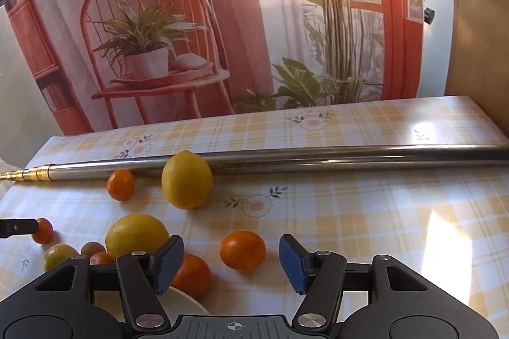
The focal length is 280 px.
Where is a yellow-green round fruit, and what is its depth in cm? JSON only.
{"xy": [57, 253], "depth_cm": 22.9}
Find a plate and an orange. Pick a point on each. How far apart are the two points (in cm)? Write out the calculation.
Plate: pixel (175, 302), depth ≈ 19.7 cm
Orange: pixel (243, 250), depth ≈ 21.4 cm
Difference in the image plane ≈ 6.7 cm
Depth difference = 21.4 - 19.7 = 1.7 cm
Distance = √(difference in the image plane² + depth difference²) = √(6.7² + 1.7²) = 6.9 cm
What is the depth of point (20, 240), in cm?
31.7
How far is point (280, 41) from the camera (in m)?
0.588
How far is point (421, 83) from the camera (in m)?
0.537
